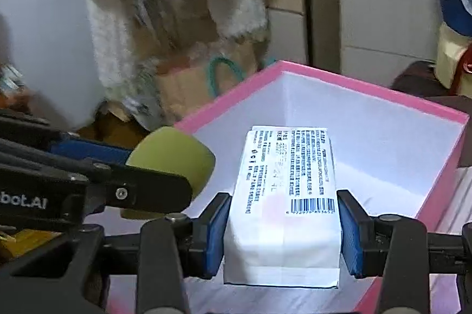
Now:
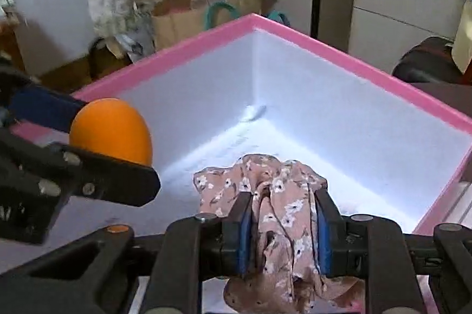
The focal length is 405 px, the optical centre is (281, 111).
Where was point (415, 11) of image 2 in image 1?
[397, 41]
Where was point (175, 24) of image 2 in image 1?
[180, 82]
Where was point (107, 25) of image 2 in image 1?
[117, 89]
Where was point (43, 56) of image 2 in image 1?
[50, 125]
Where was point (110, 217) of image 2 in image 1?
hidden
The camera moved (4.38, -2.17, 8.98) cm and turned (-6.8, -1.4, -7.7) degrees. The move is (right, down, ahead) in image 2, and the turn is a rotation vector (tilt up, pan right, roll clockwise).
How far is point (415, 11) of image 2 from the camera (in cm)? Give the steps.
In image 1: (397, 41)
Lens distortion: too large to triangulate
Depth by eye ≈ 91.2 cm
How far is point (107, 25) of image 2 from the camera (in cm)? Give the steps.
In image 1: (117, 89)
Lens distortion: too large to triangulate
Depth by eye ≈ 96.4 cm
